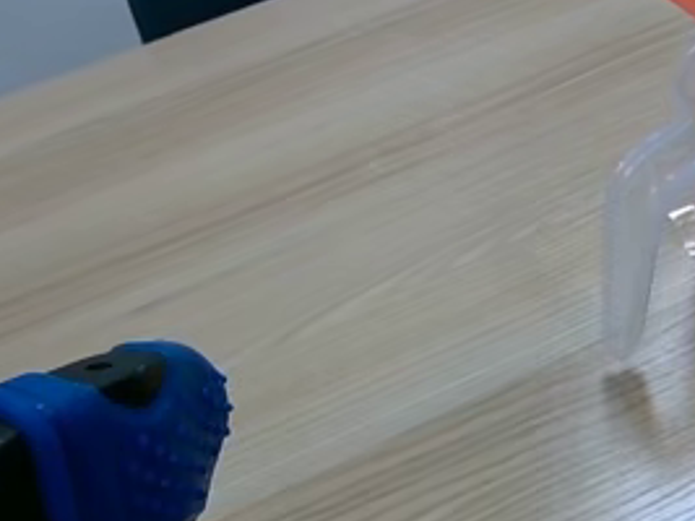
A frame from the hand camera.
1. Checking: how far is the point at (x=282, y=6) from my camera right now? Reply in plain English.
The point at (x=282, y=6) appears at a camera distance of 0.693 m.
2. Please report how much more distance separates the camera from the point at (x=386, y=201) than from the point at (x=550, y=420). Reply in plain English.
Subtracting the depth of the point at (x=550, y=420) from that of the point at (x=386, y=201) gives 0.130 m.
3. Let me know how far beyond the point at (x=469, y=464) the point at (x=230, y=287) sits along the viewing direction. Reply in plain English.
Relative to the camera, the point at (x=230, y=287) is deeper than the point at (x=469, y=464) by 0.117 m.
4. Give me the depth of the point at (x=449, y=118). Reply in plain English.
The picture puts the point at (x=449, y=118) at a depth of 0.551 m.
